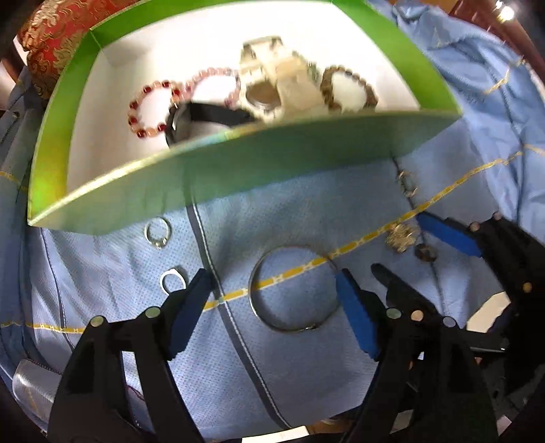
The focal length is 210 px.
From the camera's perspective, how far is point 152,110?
0.14 meters

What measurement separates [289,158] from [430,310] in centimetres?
10.8

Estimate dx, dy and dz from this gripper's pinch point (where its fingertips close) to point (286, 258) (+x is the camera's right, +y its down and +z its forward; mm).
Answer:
(9, -8, 2)

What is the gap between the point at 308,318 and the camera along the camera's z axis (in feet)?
0.41

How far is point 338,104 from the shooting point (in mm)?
153

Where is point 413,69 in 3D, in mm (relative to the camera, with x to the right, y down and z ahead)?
(115, -119, 108)

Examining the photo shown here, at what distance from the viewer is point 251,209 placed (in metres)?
0.14

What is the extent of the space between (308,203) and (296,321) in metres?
0.08

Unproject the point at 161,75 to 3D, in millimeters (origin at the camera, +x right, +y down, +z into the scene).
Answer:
(-107, -137, 148)

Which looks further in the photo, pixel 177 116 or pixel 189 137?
pixel 189 137

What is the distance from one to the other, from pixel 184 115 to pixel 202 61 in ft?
0.28

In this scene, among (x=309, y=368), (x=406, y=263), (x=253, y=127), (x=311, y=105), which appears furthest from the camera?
(x=406, y=263)

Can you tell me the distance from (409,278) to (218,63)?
0.822 ft

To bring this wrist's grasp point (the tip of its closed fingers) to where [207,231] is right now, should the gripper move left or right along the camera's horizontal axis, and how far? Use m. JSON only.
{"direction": "left", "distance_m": 0.042}

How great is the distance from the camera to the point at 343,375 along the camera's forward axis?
0.12m

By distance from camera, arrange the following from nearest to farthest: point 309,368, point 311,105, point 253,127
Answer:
point 253,127
point 311,105
point 309,368

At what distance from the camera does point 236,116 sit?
0.429 feet

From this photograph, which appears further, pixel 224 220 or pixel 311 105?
pixel 224 220

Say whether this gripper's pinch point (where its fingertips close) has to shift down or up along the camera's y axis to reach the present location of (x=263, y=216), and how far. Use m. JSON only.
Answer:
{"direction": "up", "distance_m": 0.035}

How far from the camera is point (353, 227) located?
0.14 m

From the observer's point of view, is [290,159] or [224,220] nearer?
[290,159]

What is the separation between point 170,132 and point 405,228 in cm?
17.4

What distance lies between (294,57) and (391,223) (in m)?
0.13

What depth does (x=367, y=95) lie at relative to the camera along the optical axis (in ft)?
0.52

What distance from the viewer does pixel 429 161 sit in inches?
6.10

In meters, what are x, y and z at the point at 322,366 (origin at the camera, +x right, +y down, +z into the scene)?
(0.035, 0.107, 0.118)

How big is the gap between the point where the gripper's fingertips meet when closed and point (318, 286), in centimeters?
3.3
